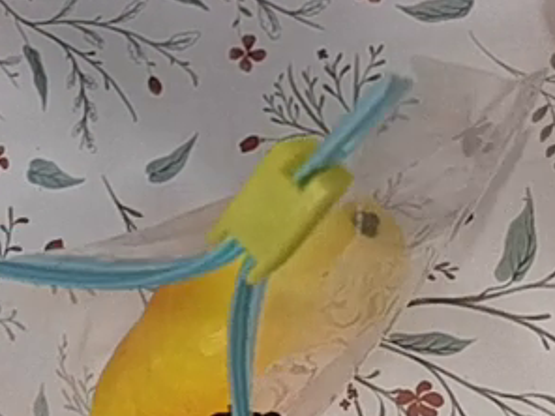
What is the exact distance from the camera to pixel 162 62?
257mm

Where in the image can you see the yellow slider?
(282, 207)

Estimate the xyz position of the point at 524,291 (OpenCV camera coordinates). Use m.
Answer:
(0.085, 0.030, 0.210)

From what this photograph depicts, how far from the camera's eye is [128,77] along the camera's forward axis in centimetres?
26.1

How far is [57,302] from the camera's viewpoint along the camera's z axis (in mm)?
268

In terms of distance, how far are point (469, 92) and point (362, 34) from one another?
46 millimetres

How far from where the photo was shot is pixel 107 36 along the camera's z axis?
0.873 feet

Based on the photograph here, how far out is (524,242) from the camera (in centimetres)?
21.1

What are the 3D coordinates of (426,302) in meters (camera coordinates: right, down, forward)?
(0.052, 0.034, 0.221)

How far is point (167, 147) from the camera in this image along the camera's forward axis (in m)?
0.254

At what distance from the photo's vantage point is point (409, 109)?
0.741ft

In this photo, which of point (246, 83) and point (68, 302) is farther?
point (68, 302)

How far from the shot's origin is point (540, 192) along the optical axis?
8.24 inches

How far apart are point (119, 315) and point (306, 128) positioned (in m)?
0.109

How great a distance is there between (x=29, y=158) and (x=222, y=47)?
10.4 cm

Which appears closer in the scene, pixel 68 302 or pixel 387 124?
pixel 387 124

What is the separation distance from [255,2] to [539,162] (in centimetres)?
12.5

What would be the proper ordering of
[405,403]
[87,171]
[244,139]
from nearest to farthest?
[405,403] → [244,139] → [87,171]
